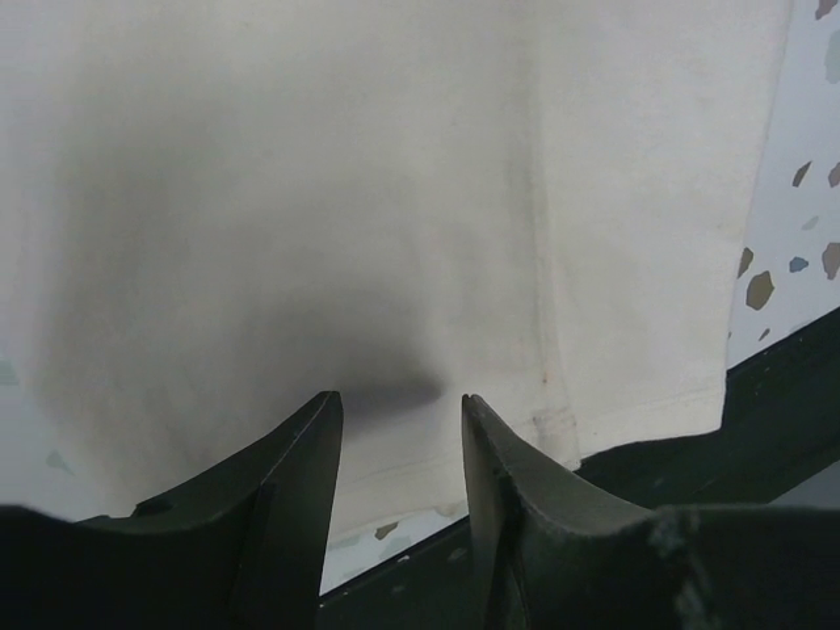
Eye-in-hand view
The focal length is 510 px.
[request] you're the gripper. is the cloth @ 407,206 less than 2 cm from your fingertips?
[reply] No
